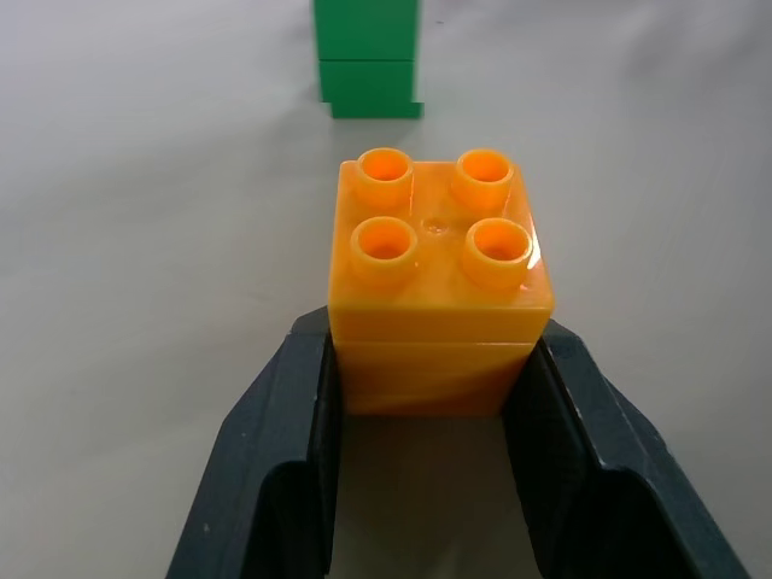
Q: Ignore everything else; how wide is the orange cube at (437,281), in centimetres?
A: About 3.3 centimetres.
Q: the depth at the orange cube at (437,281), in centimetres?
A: About 7.1 centimetres.
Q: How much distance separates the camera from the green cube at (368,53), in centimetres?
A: About 14.2 centimetres.
